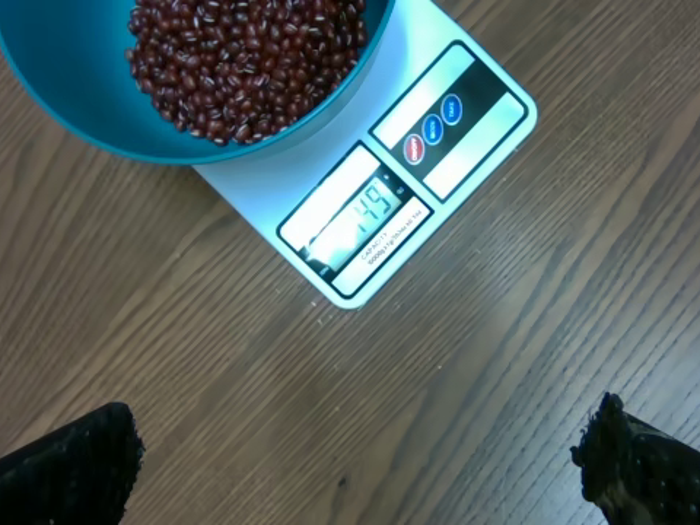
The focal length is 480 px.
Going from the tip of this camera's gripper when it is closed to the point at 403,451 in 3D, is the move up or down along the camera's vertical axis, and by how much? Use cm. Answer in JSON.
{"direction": "down", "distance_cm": 7.3}

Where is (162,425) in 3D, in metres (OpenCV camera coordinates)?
(-0.112, 0.097, 0.287)

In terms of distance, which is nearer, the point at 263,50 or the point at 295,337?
the point at 263,50

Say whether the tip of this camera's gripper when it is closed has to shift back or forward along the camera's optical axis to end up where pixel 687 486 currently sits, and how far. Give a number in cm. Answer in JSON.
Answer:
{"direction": "back", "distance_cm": 2.9}

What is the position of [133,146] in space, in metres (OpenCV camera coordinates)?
(-0.090, -0.048, 0.201)

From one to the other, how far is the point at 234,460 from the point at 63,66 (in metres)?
0.222

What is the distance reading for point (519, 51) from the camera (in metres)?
0.261

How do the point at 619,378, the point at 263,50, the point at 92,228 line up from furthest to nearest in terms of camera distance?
the point at 92,228, the point at 619,378, the point at 263,50

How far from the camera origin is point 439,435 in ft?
0.864

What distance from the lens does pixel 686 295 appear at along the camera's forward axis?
24.6cm

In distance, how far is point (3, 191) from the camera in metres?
0.305

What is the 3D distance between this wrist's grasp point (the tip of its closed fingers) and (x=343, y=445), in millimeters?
190

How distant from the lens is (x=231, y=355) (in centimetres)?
28.2

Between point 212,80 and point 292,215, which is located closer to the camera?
point 212,80

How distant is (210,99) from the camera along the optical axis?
0.751 ft

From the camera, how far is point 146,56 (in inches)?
9.34

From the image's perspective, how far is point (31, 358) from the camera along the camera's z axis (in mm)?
300

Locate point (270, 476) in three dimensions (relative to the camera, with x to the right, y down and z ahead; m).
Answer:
(-0.046, 0.125, 0.277)

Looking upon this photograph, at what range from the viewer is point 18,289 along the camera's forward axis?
0.303 m

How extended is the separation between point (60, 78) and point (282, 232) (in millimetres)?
120

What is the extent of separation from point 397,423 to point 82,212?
9.02 inches

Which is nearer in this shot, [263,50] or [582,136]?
[263,50]

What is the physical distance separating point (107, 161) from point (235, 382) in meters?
0.156

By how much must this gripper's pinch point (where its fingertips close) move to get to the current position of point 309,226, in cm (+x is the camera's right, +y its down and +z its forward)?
(-2.5, -5.3, 16.3)

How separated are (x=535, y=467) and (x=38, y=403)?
0.983 feet

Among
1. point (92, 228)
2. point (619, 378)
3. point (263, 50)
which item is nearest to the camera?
point (263, 50)

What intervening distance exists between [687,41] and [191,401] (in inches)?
13.64
